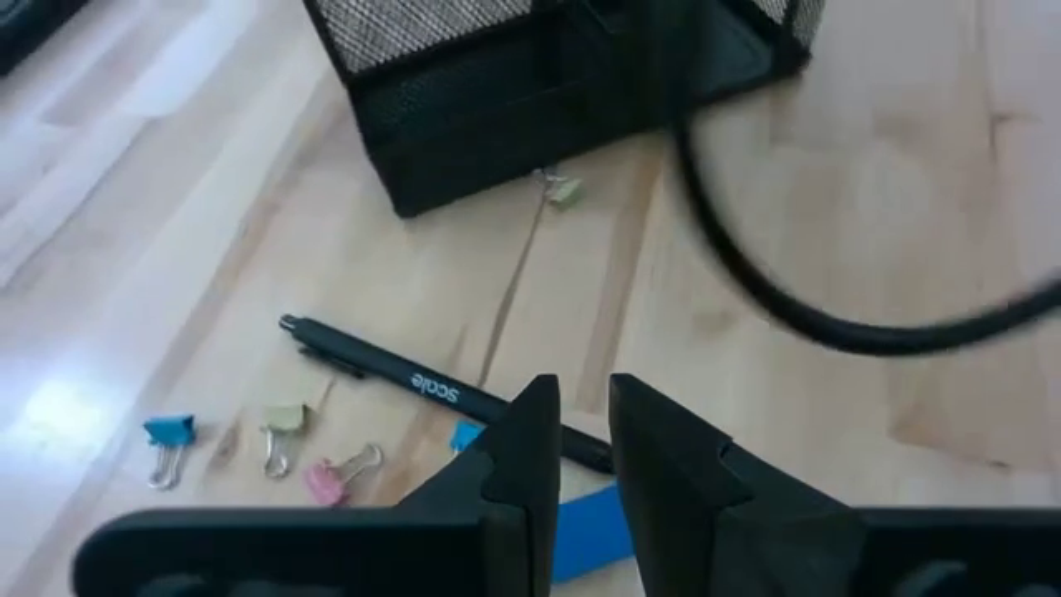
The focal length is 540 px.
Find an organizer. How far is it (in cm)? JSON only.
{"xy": [494, 85], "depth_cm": 26.9}
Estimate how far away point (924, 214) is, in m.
0.206
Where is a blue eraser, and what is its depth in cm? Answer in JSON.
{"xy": [594, 544], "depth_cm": 15.6}
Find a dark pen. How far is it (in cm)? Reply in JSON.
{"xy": [334, 347], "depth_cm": 19.8}
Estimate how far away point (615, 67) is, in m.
0.230
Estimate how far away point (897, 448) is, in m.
0.165
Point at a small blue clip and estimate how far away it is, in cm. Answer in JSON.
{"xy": [171, 430], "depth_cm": 19.1}
